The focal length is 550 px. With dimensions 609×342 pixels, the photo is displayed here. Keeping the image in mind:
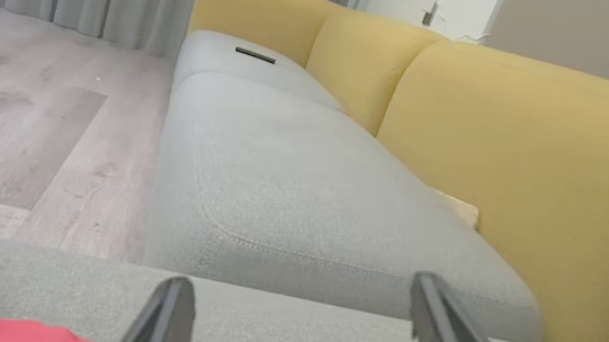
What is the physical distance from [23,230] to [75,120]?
2.795 ft

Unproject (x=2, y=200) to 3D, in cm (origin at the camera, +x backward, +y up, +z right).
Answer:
(-120.2, -6.6, -66.4)

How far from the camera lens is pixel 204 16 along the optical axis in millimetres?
2863

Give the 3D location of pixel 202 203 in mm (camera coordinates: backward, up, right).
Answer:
(-724, -43, -134)

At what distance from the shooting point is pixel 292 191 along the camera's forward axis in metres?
0.789

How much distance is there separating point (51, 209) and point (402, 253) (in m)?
0.859

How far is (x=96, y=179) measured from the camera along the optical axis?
1485 millimetres

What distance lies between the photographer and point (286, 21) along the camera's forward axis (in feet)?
9.445

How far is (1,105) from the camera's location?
1.795m

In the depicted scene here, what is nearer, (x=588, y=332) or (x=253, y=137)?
(x=588, y=332)

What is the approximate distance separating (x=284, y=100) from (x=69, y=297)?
43.48 inches

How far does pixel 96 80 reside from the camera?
2.523 metres

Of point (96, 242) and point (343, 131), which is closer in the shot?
point (96, 242)

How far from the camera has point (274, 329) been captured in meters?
0.406

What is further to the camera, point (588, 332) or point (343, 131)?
point (343, 131)

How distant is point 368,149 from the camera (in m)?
1.274

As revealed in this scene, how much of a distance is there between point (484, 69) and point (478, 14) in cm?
80.3

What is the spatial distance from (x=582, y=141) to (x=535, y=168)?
0.104m

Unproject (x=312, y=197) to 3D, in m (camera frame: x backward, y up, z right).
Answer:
(-0.790, -0.039, 0.012)

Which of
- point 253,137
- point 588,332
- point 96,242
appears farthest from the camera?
point 96,242

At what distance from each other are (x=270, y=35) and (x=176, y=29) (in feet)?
3.395

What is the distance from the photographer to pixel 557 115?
1.014 metres

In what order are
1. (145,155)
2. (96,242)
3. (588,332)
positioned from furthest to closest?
1. (145,155)
2. (96,242)
3. (588,332)
